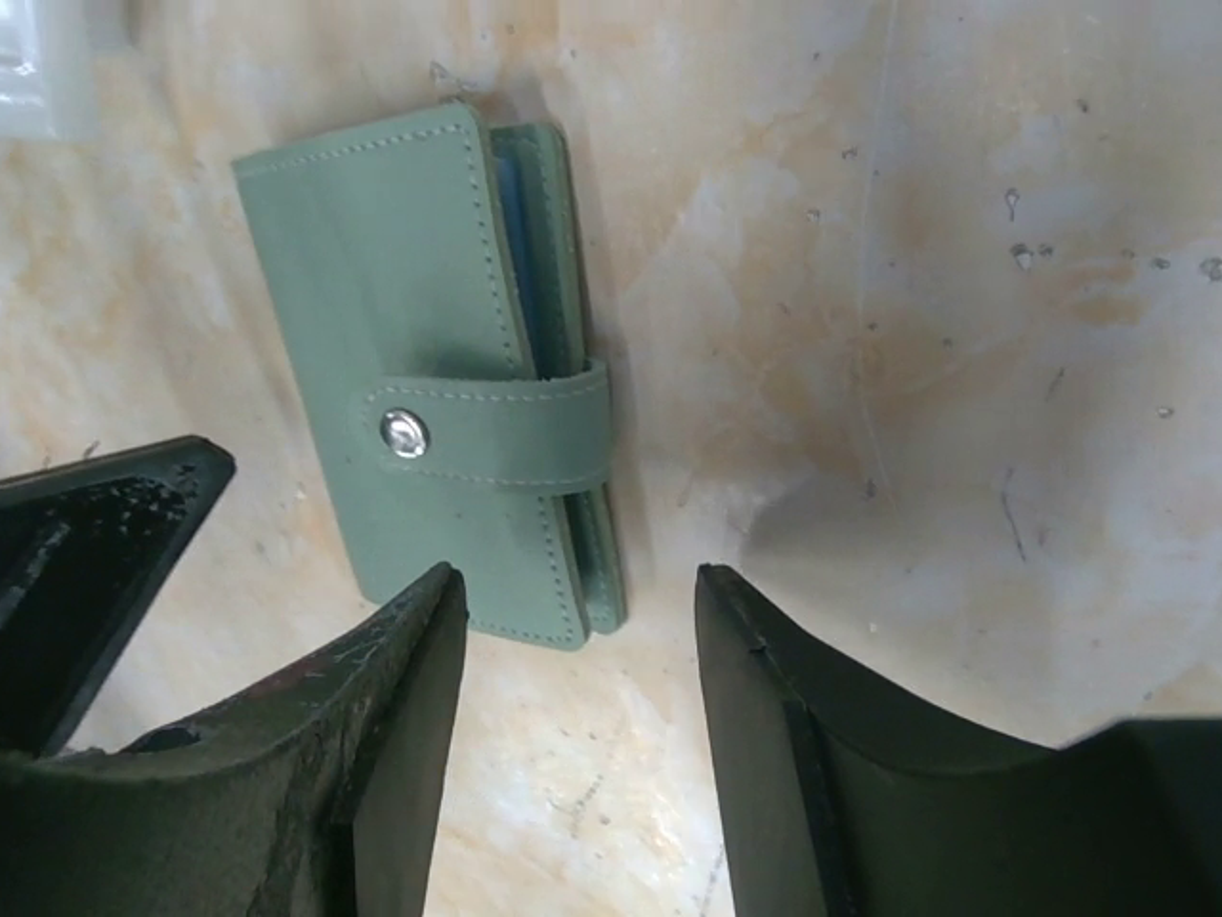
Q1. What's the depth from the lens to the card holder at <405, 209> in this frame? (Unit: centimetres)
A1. Somewhere near 14.5 centimetres.

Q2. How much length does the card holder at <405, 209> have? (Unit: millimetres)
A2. I make the card holder at <405, 209> about 104 millimetres.

